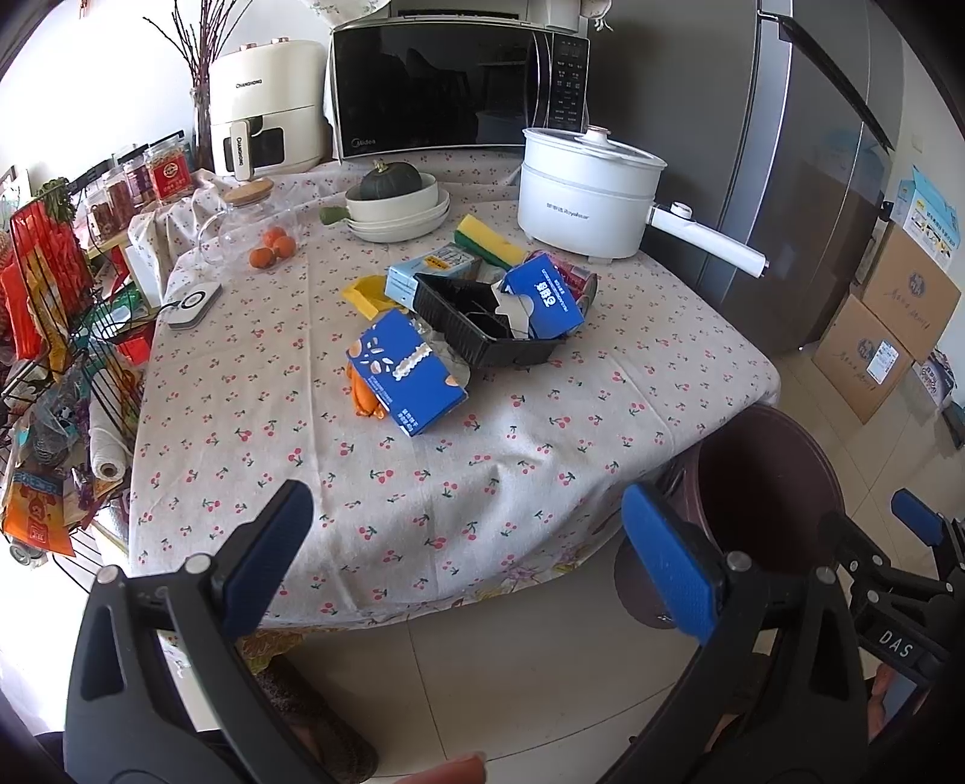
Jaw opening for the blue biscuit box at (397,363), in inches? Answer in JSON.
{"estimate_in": 2.3}
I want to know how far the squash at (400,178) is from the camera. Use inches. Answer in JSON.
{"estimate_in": 19.8}
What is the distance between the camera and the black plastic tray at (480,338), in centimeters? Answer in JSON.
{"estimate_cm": 27.2}
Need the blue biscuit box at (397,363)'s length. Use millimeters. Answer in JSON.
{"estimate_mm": 92}
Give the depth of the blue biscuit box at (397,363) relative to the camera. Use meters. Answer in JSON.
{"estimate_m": 0.291}
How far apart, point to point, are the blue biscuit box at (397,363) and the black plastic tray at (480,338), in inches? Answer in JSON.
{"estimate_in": 2.8}
